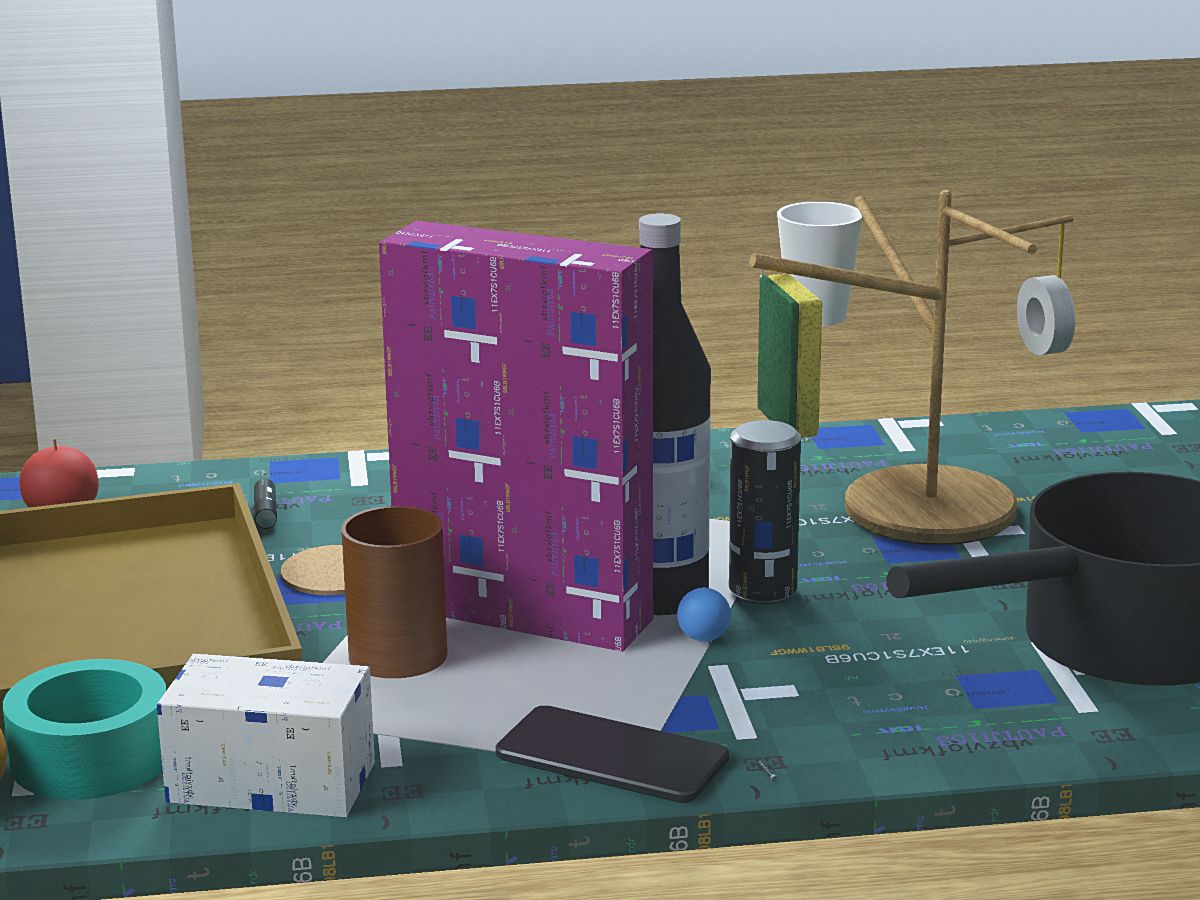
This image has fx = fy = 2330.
What's the range from the camera to the mug at x=395, y=591? In centimeters, please.
Answer:
~165 centimetres
How far is the can at x=764, y=511 from me, looking through this camera? In centimeters, please.
Answer:
~175 centimetres
Can you tell how far point x=807, y=465 is from the camera? In centimeters, please.
Answer:
~204 centimetres
which of point x=906, y=92 and the cup at x=824, y=246 does the camera see from farther away
Answer:
Point x=906, y=92
Which is further off, point x=194, y=896 or point x=483, y=853?
Answer:
Point x=194, y=896
